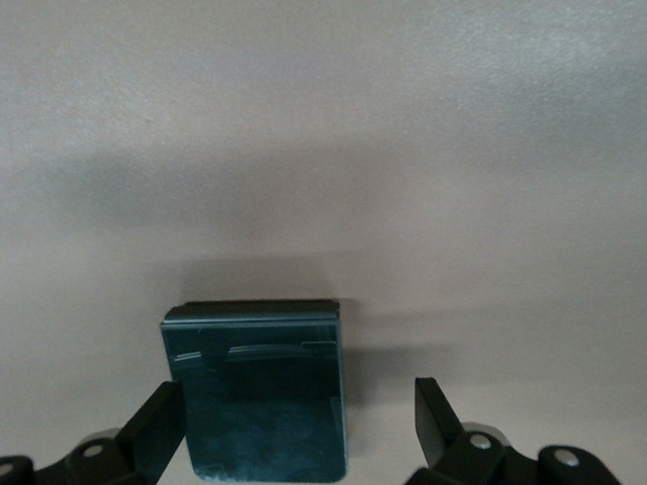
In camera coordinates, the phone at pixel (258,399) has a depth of 15.0 cm.
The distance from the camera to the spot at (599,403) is 16.6 cm.
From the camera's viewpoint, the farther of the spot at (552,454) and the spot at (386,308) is the spot at (386,308).
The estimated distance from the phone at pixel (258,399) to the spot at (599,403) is 14.4 cm.
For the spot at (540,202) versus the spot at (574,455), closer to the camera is the spot at (574,455).
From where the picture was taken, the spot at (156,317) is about 16.8 cm away.
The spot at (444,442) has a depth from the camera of 11.2 cm.
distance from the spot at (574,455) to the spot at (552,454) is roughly 0.5 cm
